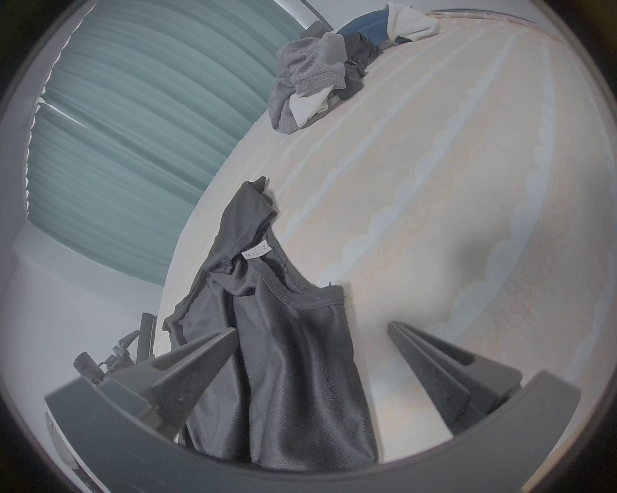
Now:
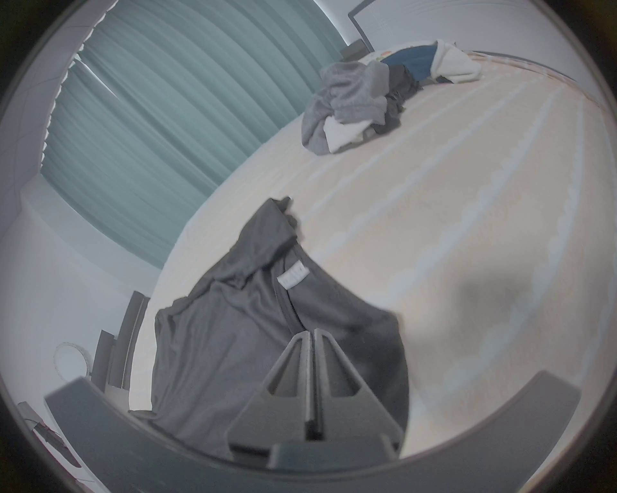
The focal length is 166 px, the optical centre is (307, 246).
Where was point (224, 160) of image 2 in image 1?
[206, 166]
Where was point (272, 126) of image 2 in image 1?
[246, 123]
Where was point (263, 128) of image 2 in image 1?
[238, 127]
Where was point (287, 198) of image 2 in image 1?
[263, 178]
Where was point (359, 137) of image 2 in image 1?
[324, 106]
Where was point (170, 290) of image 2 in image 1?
[172, 301]
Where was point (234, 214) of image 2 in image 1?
[219, 211]
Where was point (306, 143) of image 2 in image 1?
[276, 127]
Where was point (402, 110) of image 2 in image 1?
[364, 74]
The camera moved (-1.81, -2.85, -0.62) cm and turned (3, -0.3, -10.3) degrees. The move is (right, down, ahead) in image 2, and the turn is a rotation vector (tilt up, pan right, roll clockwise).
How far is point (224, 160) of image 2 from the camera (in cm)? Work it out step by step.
In image 1: (206, 166)
Lens distortion: too large to triangulate
Depth ≈ 127.4 cm
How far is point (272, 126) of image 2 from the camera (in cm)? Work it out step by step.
In image 1: (246, 123)
Lens distortion: too large to triangulate
Depth ≈ 118.2 cm
